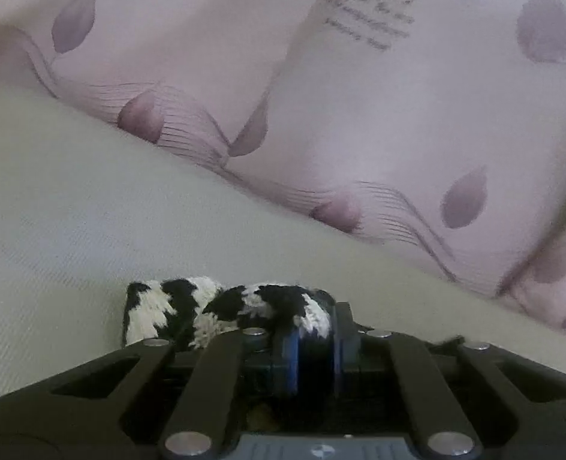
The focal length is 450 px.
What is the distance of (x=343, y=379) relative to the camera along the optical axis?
97 millimetres

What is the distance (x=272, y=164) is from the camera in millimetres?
489

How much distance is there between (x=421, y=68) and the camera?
44.0 centimetres

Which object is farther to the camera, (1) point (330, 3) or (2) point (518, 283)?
(2) point (518, 283)

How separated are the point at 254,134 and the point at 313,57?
4.11 inches

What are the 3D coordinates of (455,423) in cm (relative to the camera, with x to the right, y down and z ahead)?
(2.7, 3.2, 6.5)

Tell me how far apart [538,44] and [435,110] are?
15.1cm

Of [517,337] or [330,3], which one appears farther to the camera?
[517,337]

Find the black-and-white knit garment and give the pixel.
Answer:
(231, 308)

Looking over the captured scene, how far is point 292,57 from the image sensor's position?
16.98 inches

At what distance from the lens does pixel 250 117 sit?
470 millimetres

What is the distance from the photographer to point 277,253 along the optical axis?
17.19 inches

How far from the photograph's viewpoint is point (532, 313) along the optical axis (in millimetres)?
587

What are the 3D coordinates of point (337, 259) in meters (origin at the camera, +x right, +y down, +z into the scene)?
(0.059, 0.032, 0.483)

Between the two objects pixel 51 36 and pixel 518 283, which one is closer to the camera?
pixel 51 36

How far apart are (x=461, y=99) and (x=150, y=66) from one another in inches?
13.70

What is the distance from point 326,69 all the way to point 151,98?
0.647ft

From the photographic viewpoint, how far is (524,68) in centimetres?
43.8
